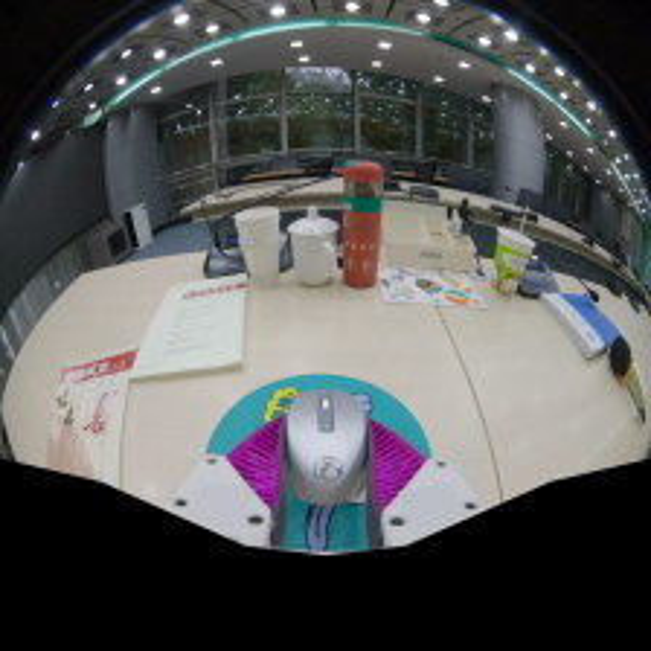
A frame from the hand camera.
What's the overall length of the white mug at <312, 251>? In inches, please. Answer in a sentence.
In the real world, the longest dimension of the white mug at <312, 251> is about 5.6 in.
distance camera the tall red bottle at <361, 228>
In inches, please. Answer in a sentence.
Relative to the camera, the tall red bottle at <361, 228> sits at a depth of 15.4 in.
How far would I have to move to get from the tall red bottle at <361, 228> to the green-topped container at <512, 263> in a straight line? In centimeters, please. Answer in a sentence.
The real-world distance between the tall red bottle at <361, 228> and the green-topped container at <512, 263> is approximately 30.4 cm.
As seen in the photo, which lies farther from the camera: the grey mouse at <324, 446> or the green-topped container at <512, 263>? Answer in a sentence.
Of the grey mouse at <324, 446> and the green-topped container at <512, 263>, the one sitting further away is the green-topped container.
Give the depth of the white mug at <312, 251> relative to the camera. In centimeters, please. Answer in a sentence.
From the lens, the white mug at <312, 251> is about 41.2 cm away.
